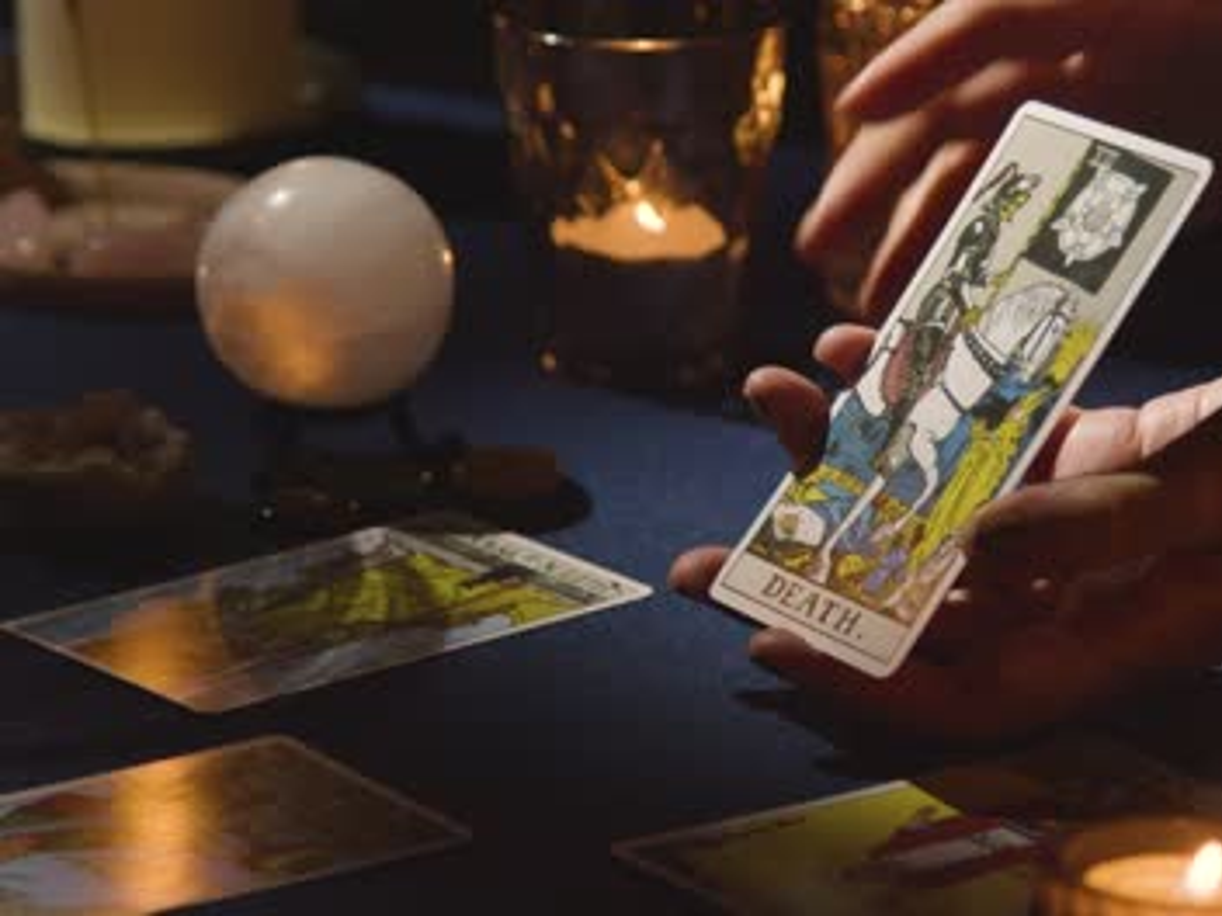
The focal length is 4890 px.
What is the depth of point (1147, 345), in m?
1.19
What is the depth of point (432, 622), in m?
1.00
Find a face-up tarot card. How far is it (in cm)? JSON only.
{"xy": [963, 383], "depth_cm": 99.3}
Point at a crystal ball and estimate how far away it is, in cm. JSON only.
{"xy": [324, 282], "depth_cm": 105.8}
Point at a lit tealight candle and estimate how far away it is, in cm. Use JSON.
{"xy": [643, 230], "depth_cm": 117.5}
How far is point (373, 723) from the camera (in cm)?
94.5
